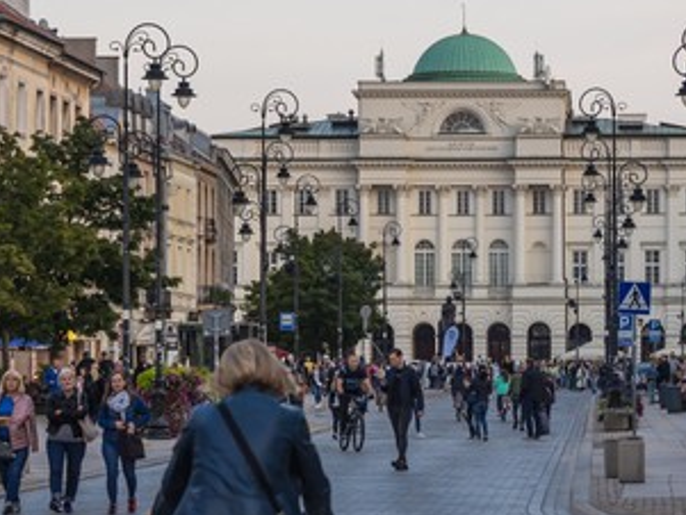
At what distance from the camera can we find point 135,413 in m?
30.0

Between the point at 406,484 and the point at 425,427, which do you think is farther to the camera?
the point at 425,427

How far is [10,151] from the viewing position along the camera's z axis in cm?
7475

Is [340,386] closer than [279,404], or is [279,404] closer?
[279,404]

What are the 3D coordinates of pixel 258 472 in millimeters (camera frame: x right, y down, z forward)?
(-292, 745, 10025)

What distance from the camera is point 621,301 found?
49.9m

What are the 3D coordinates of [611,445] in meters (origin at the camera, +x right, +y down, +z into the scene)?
(3.36, 2.35, 36.17)

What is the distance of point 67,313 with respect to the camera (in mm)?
74961

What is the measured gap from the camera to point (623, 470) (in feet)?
114

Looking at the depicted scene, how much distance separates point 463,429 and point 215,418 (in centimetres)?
5681

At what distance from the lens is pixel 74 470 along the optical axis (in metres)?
29.8

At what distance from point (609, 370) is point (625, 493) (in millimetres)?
43862

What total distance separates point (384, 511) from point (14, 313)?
42465mm

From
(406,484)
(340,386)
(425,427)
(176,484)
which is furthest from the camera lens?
(425,427)

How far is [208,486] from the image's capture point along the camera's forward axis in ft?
32.9

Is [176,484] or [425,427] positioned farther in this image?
[425,427]

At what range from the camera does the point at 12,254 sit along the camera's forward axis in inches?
2810

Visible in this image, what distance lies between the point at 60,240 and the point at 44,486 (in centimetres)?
3790

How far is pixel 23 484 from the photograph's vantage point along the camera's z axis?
119 feet

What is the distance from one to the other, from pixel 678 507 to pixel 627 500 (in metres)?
1.81

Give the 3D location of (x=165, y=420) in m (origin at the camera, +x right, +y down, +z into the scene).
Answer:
(-3.38, 3.10, 55.14)

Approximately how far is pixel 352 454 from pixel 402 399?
5798 millimetres

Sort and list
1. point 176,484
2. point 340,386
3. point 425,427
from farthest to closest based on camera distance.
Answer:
point 425,427 → point 340,386 → point 176,484
